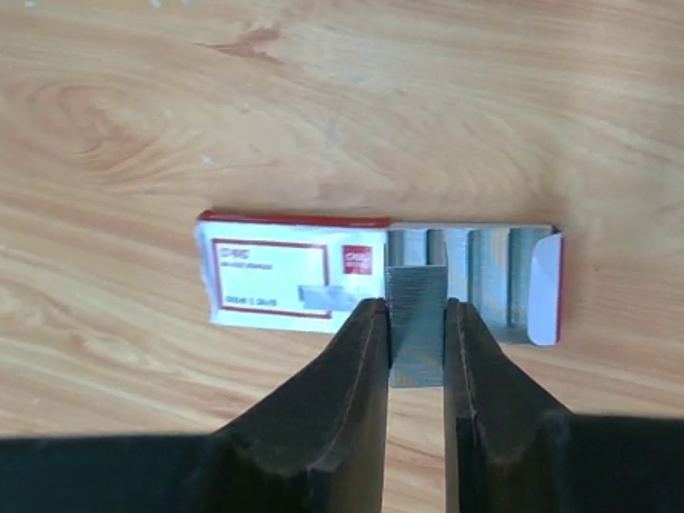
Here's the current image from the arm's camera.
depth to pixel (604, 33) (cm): 18.3
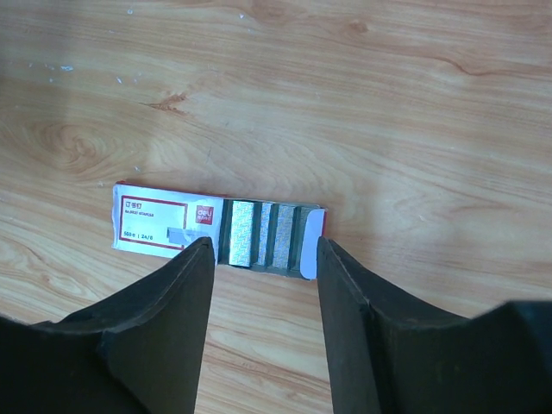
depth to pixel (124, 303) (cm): 8.2
